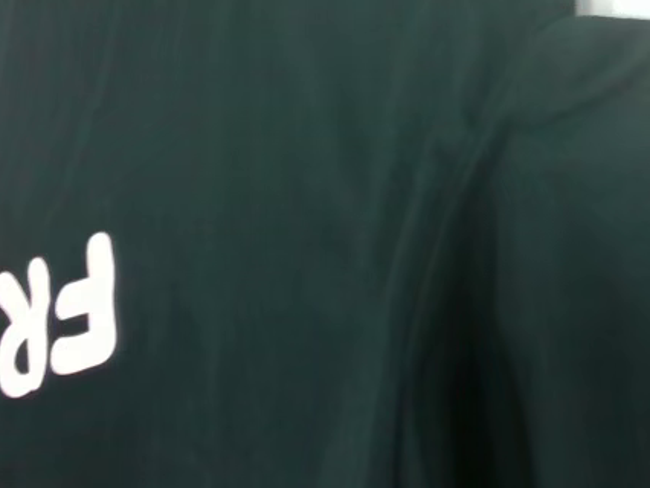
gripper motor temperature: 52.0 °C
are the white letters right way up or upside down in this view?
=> upside down
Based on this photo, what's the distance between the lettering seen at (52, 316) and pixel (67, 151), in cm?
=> My estimate is 6.4cm.
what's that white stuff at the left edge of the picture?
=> it's some chunky lettering printed on the fabric.
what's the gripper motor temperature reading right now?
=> the gripper motor is at 52.0 °C.
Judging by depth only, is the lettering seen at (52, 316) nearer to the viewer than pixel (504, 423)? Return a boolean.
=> False
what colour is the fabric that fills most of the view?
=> it's a very dark green.
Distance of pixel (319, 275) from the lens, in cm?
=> Roughly 27.3cm from the viewpoint.
